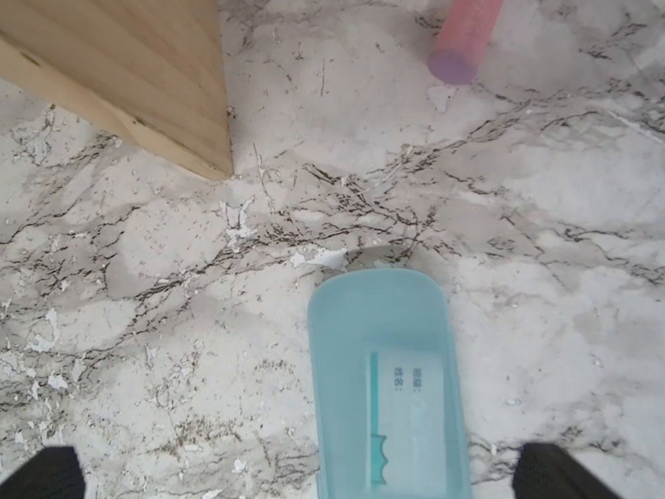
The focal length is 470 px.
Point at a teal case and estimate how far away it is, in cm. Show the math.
Pixel: (395, 485)
Edge pixels: (320, 463), (466, 446)
Apparent size = √((466 − 320)² + (463 − 446)²) = 147 px
True size ≈ 7.4 cm
Distance from the camera = focal length × true size / apparent size = 470 × 7.4 / 147 = 23.7 cm
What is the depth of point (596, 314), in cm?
24.7
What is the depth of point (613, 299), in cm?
24.7
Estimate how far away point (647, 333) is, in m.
0.243
